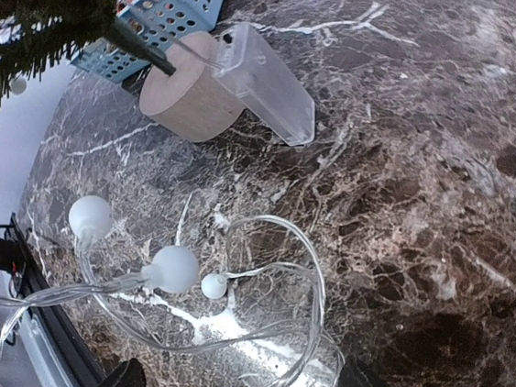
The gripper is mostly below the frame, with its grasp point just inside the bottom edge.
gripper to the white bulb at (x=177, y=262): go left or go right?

Left.

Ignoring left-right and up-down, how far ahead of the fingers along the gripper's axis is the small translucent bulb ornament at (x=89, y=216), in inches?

0.9in.

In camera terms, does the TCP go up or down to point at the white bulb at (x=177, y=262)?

Up.

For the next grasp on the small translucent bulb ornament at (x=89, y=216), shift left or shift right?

Left.

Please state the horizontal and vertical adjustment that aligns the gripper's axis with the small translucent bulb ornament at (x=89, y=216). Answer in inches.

Left 2.0in, then up 1.9in.

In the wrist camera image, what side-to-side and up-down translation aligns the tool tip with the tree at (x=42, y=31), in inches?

Left 4.0in, then up 4.8in.

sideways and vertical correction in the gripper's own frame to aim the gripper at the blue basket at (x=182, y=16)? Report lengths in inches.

Left 2.3in, then up 6.1in.

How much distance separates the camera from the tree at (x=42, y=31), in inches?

4.6in.

